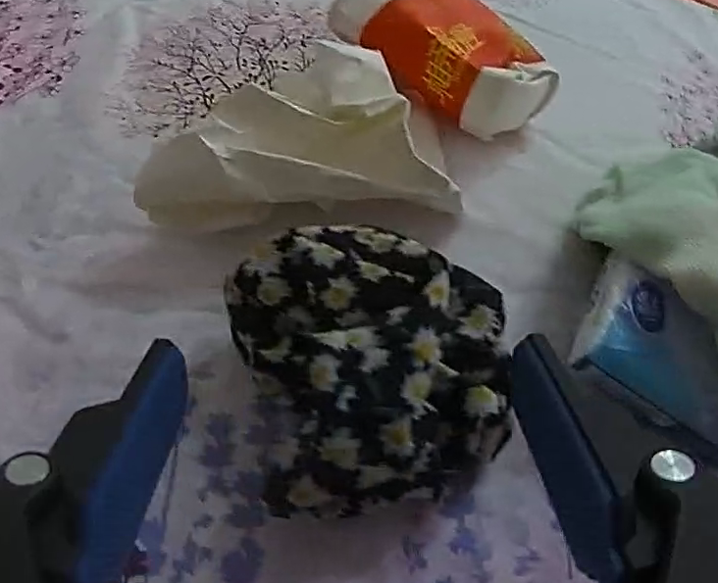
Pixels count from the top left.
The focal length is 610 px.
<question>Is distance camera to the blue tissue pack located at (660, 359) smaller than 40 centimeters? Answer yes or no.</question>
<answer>Yes</answer>
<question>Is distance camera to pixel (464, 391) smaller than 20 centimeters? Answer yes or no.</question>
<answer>Yes</answer>
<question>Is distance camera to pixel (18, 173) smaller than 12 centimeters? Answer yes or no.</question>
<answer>No</answer>
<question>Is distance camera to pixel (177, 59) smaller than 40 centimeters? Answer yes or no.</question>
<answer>Yes</answer>
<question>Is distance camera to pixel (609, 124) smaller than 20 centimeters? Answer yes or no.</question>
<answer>No</answer>
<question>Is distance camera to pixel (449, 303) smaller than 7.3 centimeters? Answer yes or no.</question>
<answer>No</answer>
